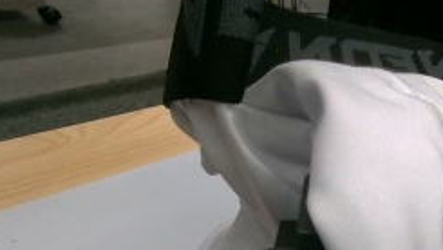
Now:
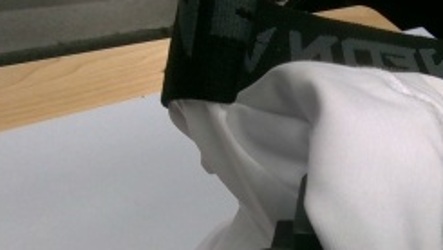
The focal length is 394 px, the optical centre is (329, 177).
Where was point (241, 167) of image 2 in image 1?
moved
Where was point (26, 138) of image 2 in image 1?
[122, 182]
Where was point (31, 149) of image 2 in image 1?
[127, 191]
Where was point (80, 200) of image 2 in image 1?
[167, 235]
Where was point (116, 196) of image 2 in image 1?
[195, 232]
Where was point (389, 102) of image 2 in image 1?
moved
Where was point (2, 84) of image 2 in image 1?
[98, 134]
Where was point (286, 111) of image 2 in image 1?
moved
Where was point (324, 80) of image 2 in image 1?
moved
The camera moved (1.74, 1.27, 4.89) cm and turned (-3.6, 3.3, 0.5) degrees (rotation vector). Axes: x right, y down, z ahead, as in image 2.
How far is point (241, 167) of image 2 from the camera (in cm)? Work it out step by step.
Match in image 1: it moved, so can't triangulate
Depth ≈ 11.8 cm
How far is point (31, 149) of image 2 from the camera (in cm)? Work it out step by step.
Match in image 1: (127, 191)
Lens distortion: small
Without the rotation = (127, 191) rotated by (3.6, -3.3, -0.5) degrees = (98, 168)
Shift in x = 98 - 31 = 67 px
Pixels from centre = 98 - 329 = -231 px
Depth = (focal length · move right - pixels from centre · move ahead) / shift = (394 · 1.74 - (-231) · 4.89) / 67 = (685.56 - (-1129.59)) / 67 = 1815.15 / 67 = 27.1 cm
